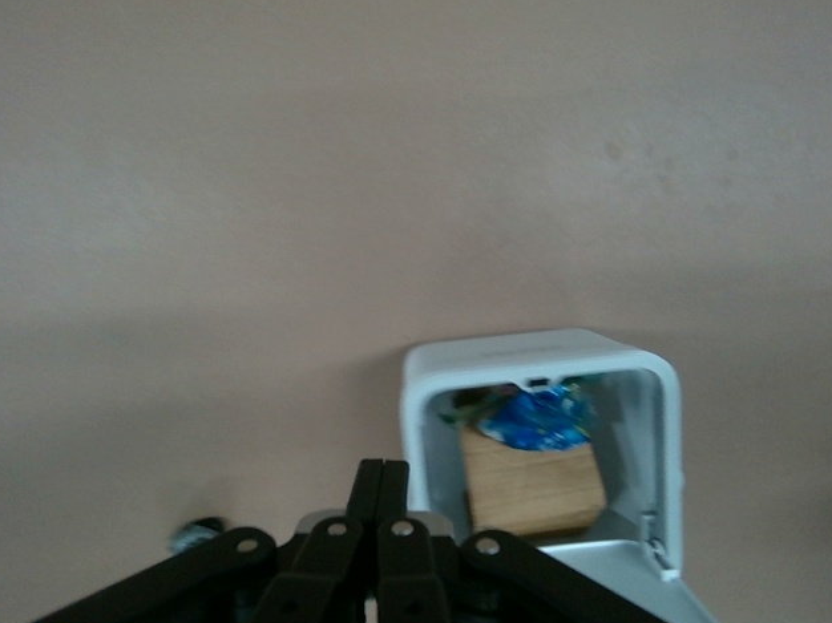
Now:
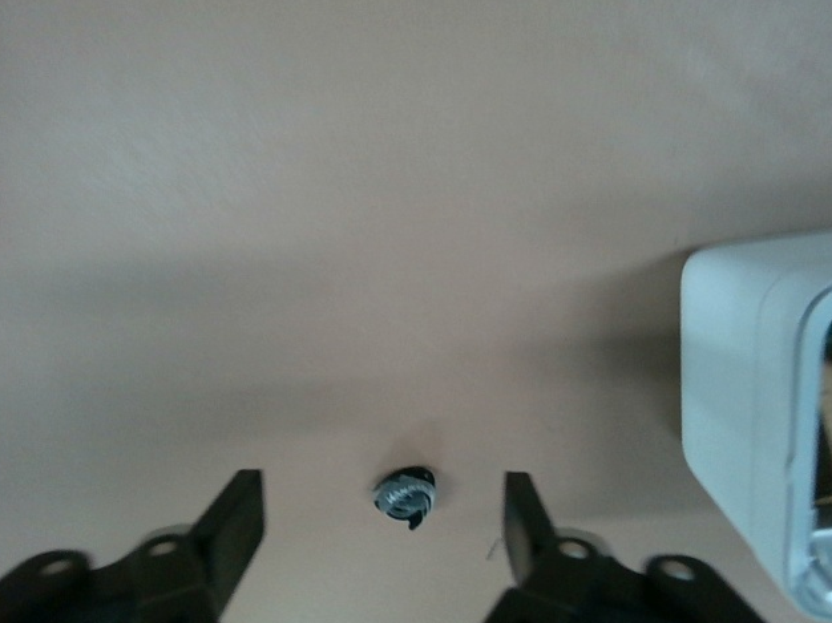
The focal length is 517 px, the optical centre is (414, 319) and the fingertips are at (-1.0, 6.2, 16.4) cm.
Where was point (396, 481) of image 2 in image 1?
[188, 530]
